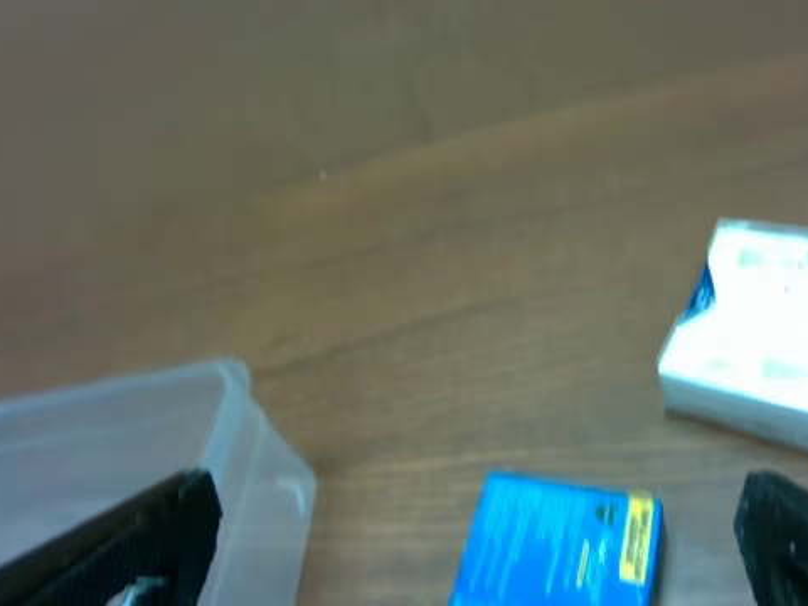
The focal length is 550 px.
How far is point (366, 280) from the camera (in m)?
0.444
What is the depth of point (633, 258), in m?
0.374
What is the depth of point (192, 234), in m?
0.591
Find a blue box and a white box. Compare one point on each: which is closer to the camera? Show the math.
Blue box: at (566, 539), depth ≈ 23.2 cm
White box: at (761, 350), depth ≈ 25.5 cm
Compare the depths: 23.2 < 25.5
Closer to the camera: blue box
